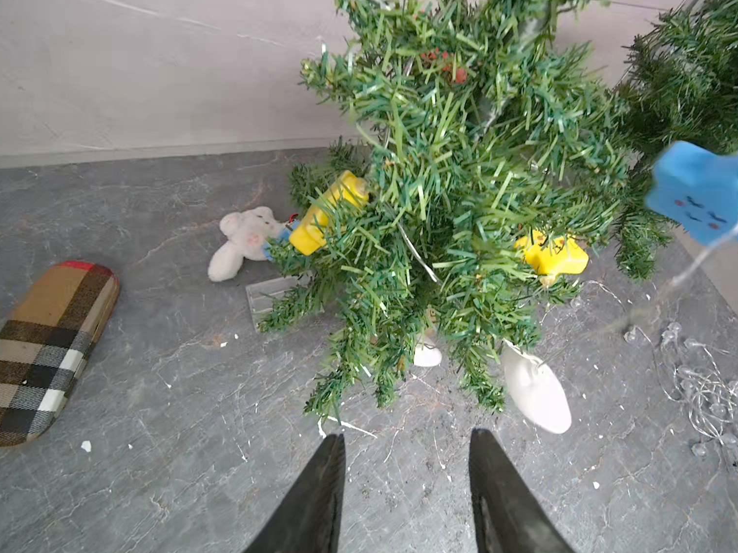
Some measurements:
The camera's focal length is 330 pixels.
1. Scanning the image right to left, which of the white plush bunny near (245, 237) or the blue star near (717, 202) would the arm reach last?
the white plush bunny
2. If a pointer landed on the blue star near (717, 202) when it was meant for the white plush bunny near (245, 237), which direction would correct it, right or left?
left
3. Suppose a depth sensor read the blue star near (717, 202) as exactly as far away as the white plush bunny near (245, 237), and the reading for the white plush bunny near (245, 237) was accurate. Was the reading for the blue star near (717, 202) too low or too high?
too high
